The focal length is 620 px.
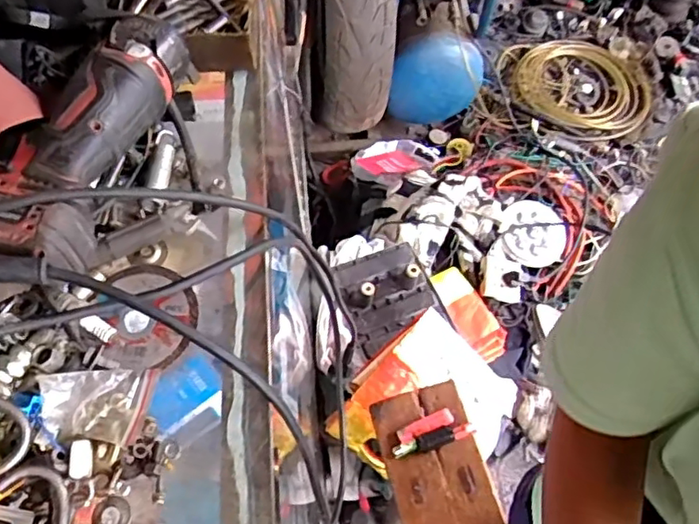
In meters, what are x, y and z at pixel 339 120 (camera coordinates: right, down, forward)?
(-0.024, -0.333, 1.471)

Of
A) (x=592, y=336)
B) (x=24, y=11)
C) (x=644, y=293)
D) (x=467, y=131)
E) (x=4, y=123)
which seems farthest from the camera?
(x=467, y=131)

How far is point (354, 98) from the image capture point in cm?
137.0

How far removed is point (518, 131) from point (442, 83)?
0.25 metres

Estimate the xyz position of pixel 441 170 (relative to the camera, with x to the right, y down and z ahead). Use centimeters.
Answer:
(23.3, -23.0, 157.5)

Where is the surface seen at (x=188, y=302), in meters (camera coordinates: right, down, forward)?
(-0.101, 0.025, 0.387)

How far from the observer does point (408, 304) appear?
1.21 m

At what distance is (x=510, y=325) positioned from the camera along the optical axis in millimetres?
1312

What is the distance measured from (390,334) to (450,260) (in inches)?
10.34

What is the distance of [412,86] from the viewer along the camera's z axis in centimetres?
156.6

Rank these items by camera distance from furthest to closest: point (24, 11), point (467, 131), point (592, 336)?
point (467, 131)
point (24, 11)
point (592, 336)

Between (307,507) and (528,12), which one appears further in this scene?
(528,12)

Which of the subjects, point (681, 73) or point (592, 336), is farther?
point (681, 73)

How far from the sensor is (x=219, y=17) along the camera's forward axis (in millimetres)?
481

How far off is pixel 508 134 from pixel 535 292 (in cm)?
47.0

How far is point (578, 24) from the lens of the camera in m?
1.85

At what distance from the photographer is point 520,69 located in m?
1.77

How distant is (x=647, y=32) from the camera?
1.82 m

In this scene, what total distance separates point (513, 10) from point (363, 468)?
142.1 centimetres

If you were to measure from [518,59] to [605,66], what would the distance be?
248 millimetres

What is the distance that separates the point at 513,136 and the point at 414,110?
10.69 inches

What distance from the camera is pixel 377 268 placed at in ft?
4.05

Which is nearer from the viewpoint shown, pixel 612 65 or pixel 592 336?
pixel 592 336
